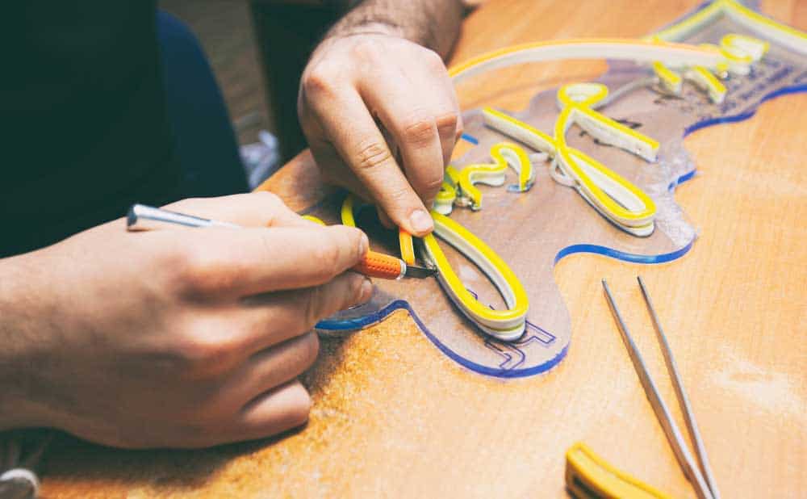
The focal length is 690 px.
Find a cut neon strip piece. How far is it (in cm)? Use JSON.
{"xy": [584, 175], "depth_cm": 37.2}
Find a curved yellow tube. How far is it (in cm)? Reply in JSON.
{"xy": [489, 267], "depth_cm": 32.0}
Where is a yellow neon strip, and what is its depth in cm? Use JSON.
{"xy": [591, 52], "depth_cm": 46.9}
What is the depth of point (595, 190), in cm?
36.3
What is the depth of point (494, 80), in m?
0.50
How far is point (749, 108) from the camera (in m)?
0.44
